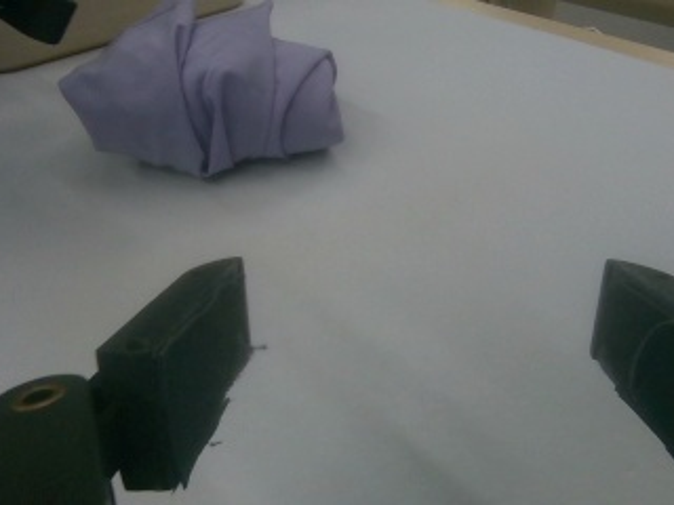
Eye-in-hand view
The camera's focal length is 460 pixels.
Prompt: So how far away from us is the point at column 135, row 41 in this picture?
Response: 23 cm.

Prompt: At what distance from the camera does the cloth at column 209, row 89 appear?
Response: The depth is 23 cm.

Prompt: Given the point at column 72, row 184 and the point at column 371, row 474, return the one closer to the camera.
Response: The point at column 371, row 474, by the look of it.

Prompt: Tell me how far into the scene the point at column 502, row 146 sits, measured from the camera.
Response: Approximately 28 cm.

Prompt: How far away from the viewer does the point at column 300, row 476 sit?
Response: Maybe 15 cm.

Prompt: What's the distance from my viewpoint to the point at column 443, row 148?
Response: 28 cm or so.

